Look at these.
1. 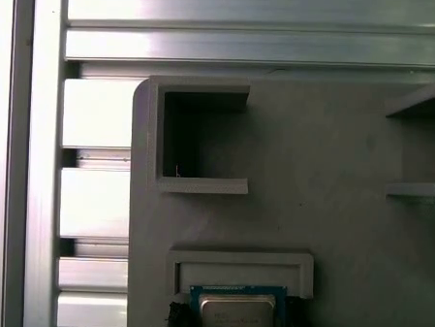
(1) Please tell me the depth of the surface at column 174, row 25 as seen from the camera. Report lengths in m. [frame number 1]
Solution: 0.175
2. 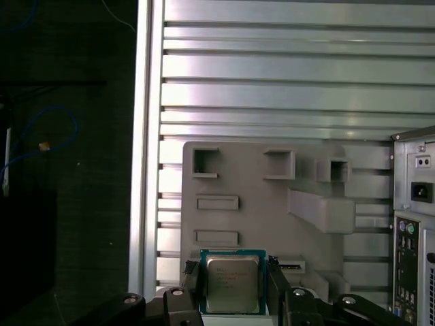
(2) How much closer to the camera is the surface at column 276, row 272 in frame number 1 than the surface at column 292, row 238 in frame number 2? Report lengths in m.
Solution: 0.204
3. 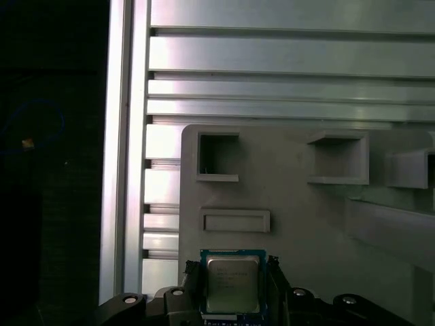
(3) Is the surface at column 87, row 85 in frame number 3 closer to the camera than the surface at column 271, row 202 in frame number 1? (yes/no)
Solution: no
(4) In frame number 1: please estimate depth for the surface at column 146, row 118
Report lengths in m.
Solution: 0.167
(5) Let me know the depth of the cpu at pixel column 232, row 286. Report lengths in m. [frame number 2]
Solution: 0.147
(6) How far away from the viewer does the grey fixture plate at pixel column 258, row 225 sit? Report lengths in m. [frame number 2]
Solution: 0.358
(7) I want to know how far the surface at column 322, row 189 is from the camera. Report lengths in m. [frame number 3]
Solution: 0.230
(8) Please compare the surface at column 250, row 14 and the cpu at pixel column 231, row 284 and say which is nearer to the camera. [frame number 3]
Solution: cpu at pixel column 231, row 284
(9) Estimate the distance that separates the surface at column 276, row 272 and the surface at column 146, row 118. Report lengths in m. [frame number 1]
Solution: 0.084
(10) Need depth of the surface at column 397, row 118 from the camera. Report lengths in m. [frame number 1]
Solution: 0.163
